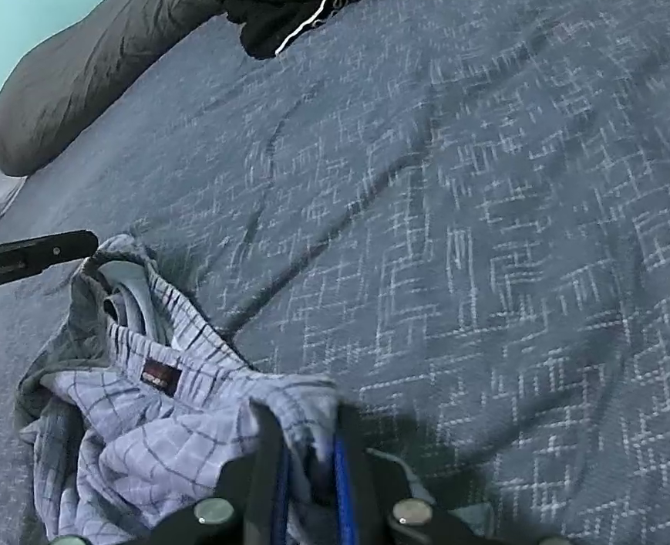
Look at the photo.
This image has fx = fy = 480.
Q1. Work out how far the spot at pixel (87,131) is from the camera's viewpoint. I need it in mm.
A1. 902 millimetres from the camera.

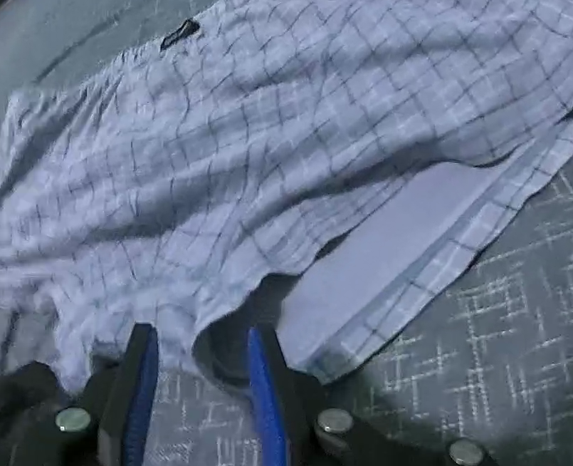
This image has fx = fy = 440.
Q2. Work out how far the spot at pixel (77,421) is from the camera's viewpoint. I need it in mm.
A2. 73 millimetres from the camera.

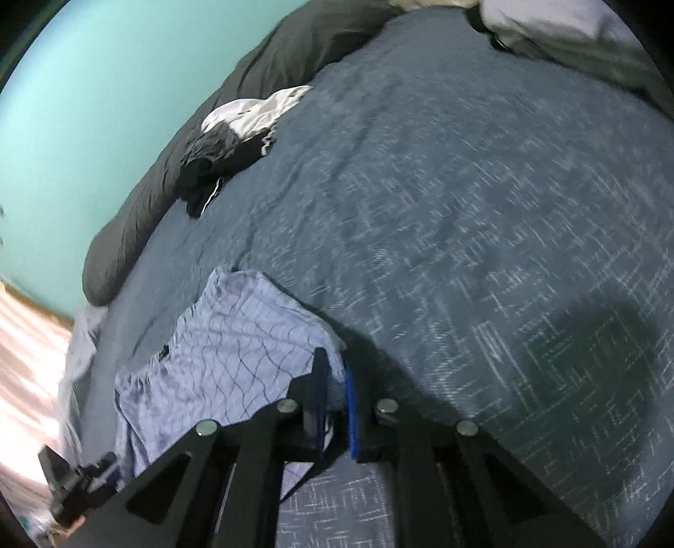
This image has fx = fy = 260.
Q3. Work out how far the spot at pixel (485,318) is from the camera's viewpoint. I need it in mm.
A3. 102 millimetres from the camera.

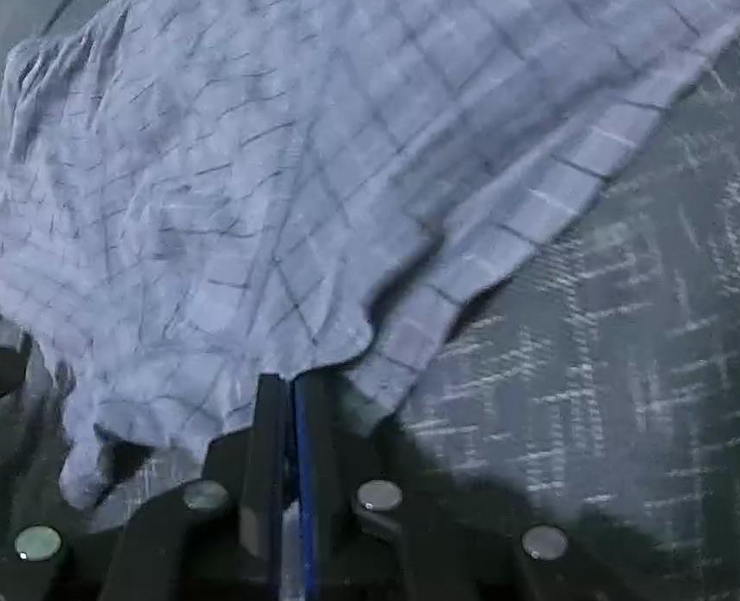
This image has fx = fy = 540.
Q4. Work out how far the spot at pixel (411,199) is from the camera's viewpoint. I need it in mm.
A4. 128 millimetres from the camera.

